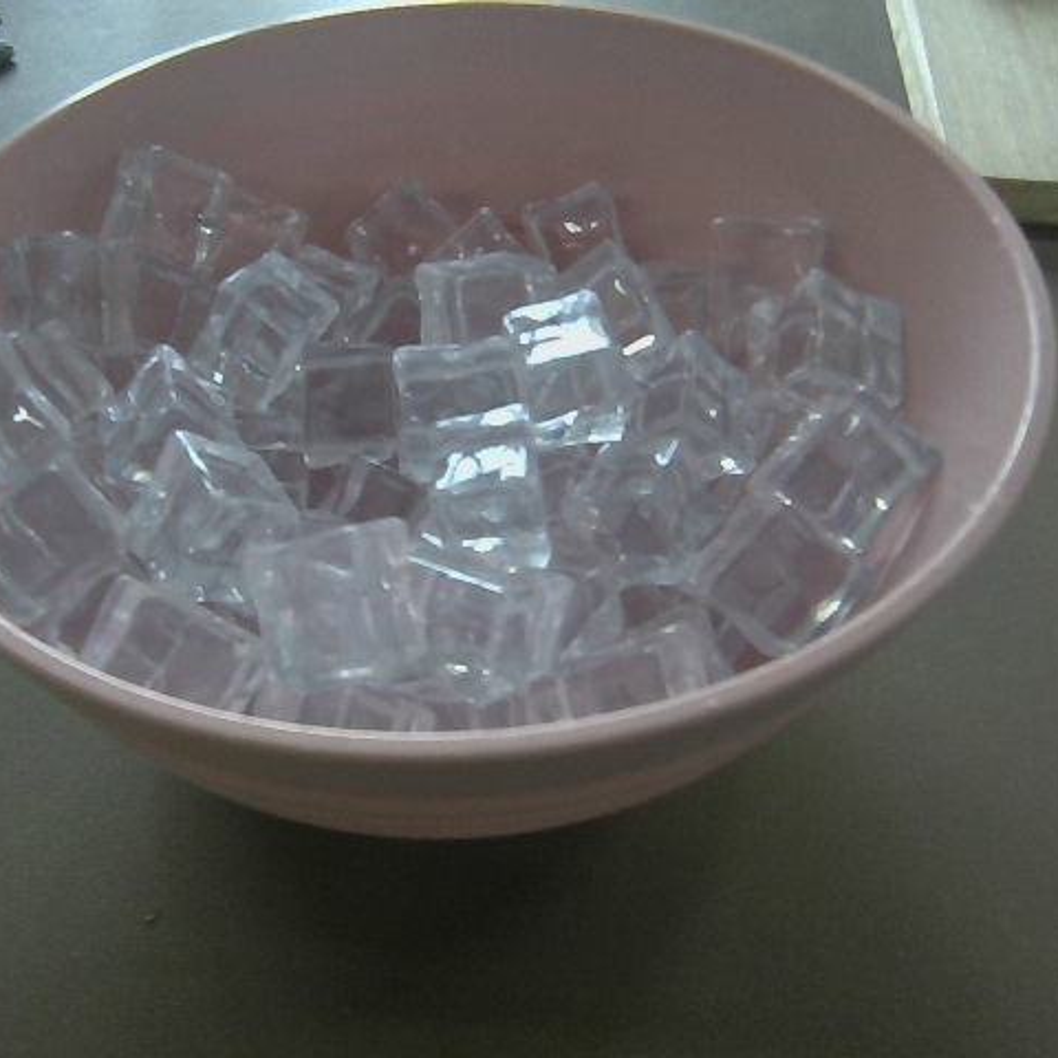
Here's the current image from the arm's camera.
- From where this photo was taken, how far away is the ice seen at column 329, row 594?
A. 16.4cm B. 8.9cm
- A
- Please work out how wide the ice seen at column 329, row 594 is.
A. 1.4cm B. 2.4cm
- B
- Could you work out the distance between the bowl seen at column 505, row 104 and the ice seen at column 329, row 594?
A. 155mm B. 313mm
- A
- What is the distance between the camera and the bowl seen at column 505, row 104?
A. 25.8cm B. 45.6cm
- A
